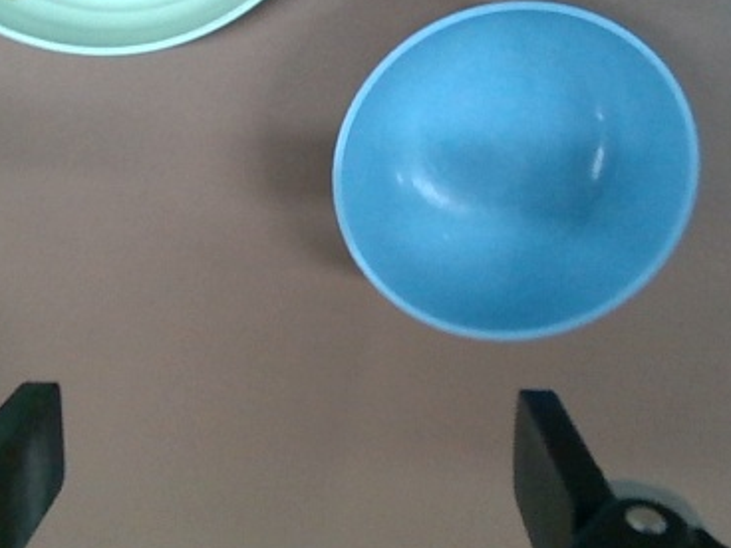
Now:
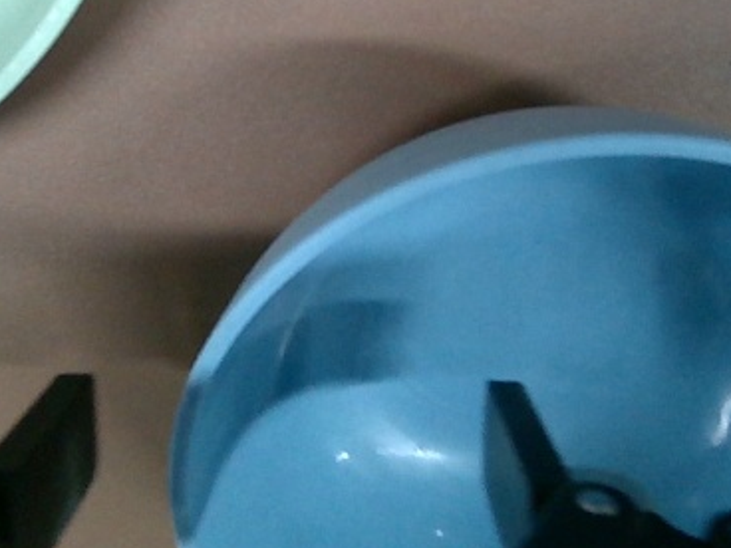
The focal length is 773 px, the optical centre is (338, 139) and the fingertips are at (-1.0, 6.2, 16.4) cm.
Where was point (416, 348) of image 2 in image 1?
[433, 126]
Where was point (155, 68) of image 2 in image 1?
out of view
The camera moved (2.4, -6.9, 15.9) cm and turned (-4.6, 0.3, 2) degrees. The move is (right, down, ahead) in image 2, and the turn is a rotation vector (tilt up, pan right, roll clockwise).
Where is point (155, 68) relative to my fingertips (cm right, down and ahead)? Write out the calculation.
In image 1: out of view, so can't triangulate
Estimated depth: about 15.4 cm
Right of the camera = (x - centre x) * depth / focal length = (155 - 338) * 15.4 / 773 = -3.6 cm
Down from the camera = (y - centre y) * depth / focal length = (68 - 139) * 15.4 / 773 = -1.4 cm
Offset = (right, down, depth) - fingertips = (-3.6, -1.4, 15.4) - (-1.0, 6.2, 16.4) = (-2.6, -7.6, -1.0) cm
Is that point where the fingertips would close? no
